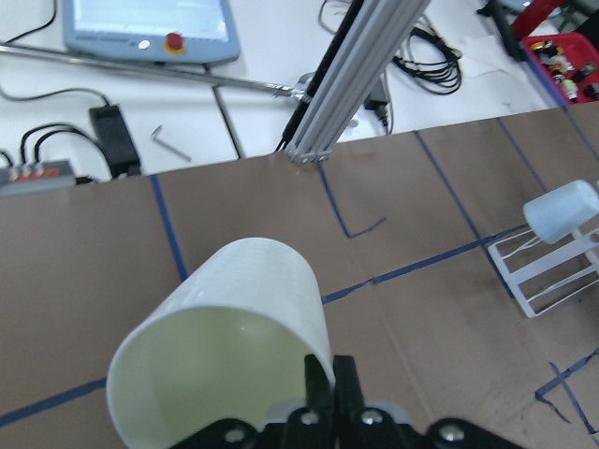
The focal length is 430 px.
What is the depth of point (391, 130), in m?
0.910
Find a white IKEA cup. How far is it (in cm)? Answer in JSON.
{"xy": [554, 214], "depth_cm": 65.0}
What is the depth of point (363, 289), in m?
0.618
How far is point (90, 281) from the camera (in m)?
0.498
